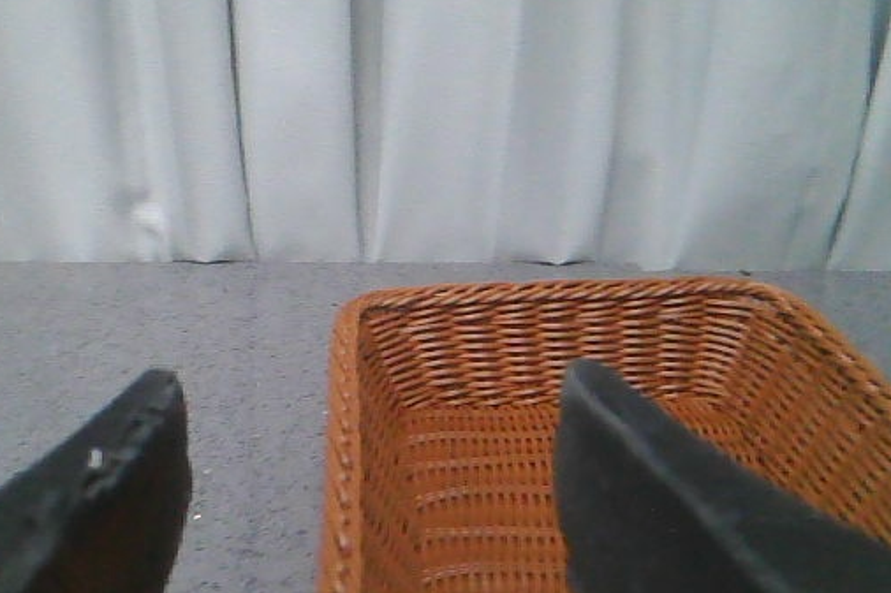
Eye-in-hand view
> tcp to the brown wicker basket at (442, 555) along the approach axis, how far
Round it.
8 in
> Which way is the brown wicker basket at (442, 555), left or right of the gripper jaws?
right
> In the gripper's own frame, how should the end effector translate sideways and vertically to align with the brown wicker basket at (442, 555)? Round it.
1 in to the right; 7 in down
